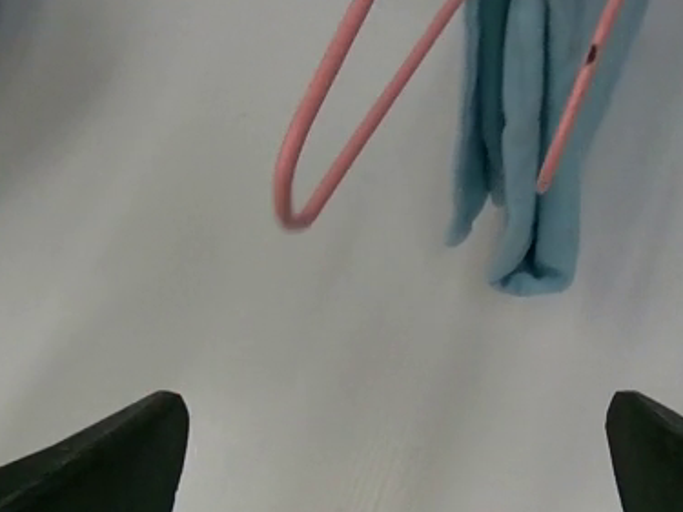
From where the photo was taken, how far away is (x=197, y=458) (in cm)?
51.3

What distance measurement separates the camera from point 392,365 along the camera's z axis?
1.658 ft

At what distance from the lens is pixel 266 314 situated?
539mm

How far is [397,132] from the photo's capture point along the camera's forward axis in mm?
568

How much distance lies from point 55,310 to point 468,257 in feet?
1.062

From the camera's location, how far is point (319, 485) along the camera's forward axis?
48.8cm

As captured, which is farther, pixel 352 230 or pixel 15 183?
pixel 15 183

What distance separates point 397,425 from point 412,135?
225 millimetres

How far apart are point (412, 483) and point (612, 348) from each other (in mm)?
167

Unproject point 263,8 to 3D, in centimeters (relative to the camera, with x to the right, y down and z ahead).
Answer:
(-6.5, -21.1, 63.6)

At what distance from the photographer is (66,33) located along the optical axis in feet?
2.200

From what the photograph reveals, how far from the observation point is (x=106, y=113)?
2.071 ft

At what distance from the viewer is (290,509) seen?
0.486m

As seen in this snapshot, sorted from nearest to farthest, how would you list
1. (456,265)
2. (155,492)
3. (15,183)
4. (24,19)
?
(155,492), (456,265), (15,183), (24,19)

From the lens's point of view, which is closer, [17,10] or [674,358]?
[674,358]

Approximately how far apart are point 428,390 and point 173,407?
0.368 meters

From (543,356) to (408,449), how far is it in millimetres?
114

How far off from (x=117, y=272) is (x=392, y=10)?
310mm

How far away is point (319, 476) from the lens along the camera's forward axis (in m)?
0.490

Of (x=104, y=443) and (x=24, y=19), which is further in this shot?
(x=24, y=19)

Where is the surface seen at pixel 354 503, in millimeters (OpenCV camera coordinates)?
(9, 169, 478)

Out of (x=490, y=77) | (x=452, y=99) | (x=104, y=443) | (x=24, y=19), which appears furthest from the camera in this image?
(x=24, y=19)

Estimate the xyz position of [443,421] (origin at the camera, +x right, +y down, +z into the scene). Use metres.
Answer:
(0.071, 0.115, 0.484)
